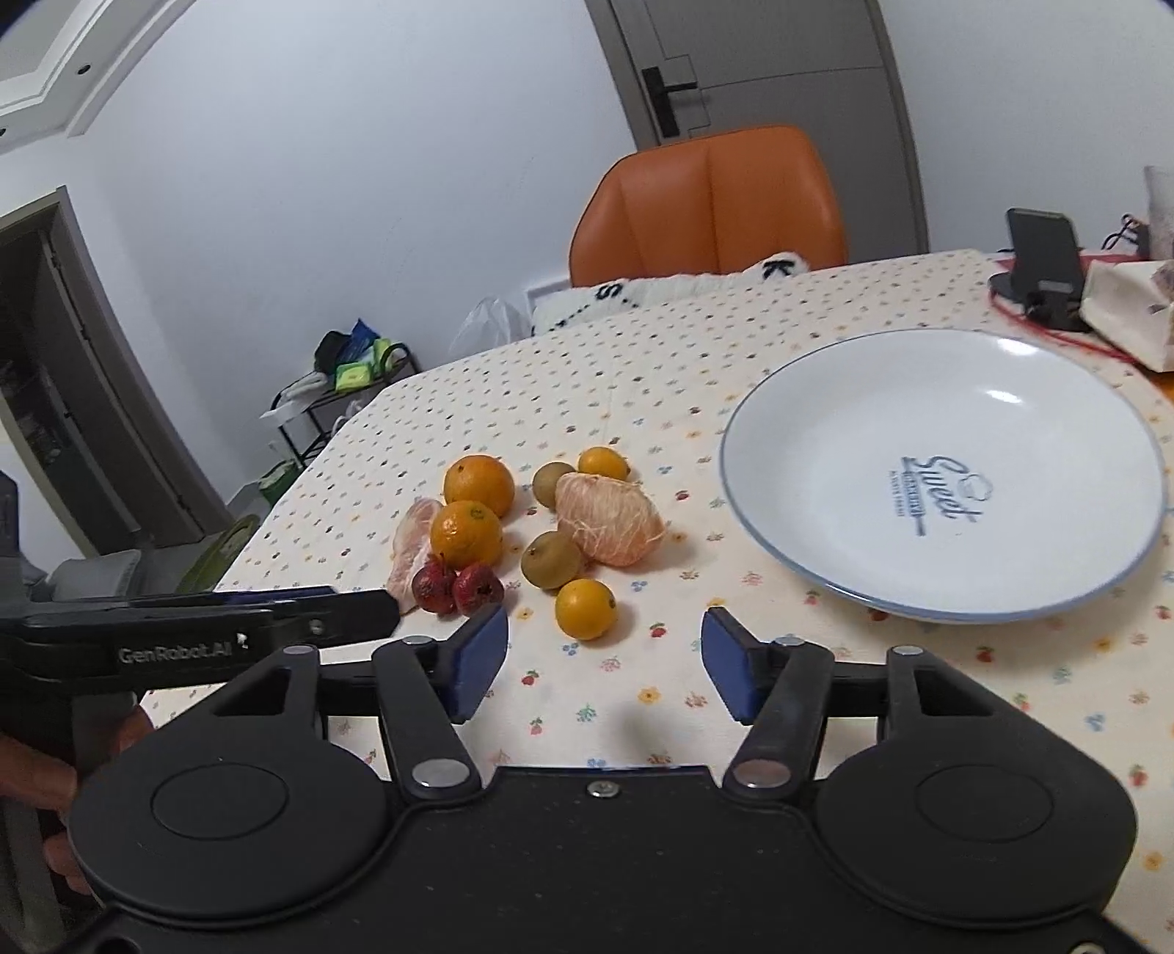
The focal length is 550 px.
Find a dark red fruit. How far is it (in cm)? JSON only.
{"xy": [434, 584], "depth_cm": 25.9}
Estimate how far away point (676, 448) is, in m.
0.322
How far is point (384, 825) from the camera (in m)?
0.046
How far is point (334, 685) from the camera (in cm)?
8.2
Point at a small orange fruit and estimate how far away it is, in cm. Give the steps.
Position in the image: (478, 478)
Edge pixels: (446, 473), (515, 492)
Size in the image = sqrt((515 - 446)^2 + (492 - 473)^2) = 72 px
Physical size ≈ 4.2 cm
Distance = focal length * physical size / size in the image = 550 * 4.2 / 72 = 32.1 cm
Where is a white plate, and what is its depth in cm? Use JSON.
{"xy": [931, 475], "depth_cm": 22.8}
